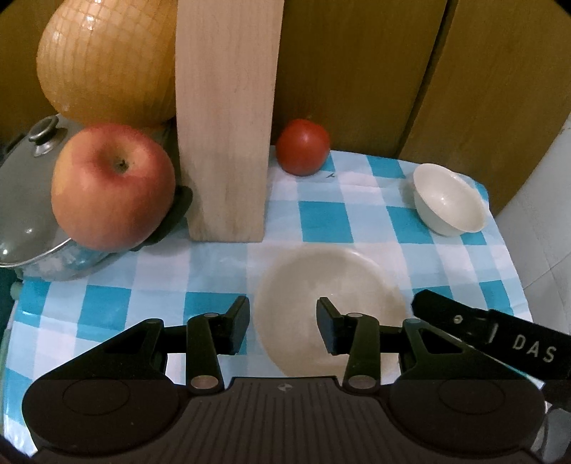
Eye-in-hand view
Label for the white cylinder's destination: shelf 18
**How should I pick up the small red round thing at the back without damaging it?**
Grip it gently around its sides with light, even pressure so it doesn't bruise or roll away.

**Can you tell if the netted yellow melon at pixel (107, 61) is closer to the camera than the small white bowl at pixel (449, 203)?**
yes

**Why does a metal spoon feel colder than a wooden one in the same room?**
Metal conducts heat away from your hand faster than wood does, so it feels colder even at the same temperature.

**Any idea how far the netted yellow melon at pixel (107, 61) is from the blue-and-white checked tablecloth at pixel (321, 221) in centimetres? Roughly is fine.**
Estimated: 25 centimetres.

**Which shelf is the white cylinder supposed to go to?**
Shelf 18

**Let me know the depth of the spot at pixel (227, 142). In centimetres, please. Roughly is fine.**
It's 18 centimetres away.

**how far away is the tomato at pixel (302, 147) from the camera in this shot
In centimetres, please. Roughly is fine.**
That's 28 centimetres.

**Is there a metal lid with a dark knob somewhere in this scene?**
Yes, there is a shiny metal lid with a dark knob on the left side.

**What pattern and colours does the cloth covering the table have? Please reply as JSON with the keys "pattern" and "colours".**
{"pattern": "checked", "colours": ["blue", "white"]}

